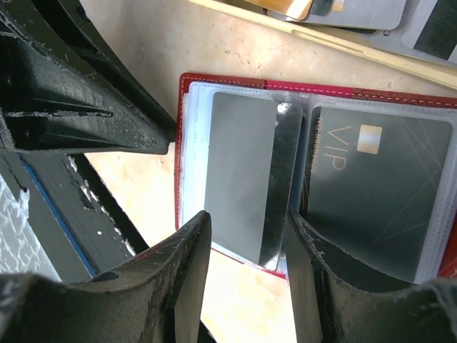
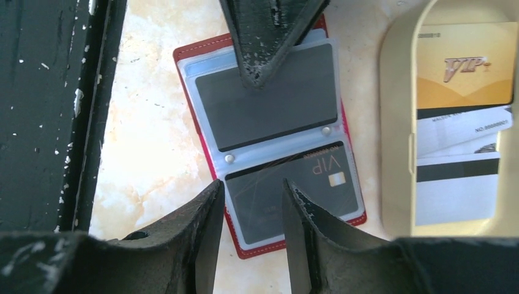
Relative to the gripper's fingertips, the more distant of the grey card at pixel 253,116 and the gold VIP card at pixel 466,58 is the gold VIP card.
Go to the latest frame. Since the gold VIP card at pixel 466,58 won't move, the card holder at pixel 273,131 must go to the right in the image to meet it.
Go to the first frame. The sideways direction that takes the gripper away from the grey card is left.
